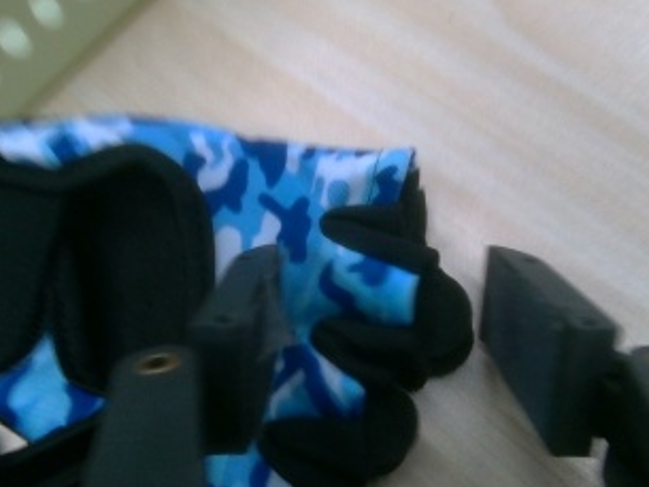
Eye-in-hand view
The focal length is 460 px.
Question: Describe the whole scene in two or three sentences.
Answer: A glove with a blue and white camouflage pattern and black sections rests on a light wood-grain surface. Dark gripper parts reach in from the bottom and right of the view. Part of an olive-coloured object with pale round spots shows in the top left corner.

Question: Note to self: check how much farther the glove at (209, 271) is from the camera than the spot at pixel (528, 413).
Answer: 2.3 centimeters.

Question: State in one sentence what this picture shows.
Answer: A blue camouflage-patterned glove with black parts lies on a pale wood-grain surface, close to dark gripper jaws.

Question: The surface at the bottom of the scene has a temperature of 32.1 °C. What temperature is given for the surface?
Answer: 32.1 °C

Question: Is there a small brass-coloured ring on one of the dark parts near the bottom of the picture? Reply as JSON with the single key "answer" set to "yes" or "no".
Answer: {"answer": "yes"}

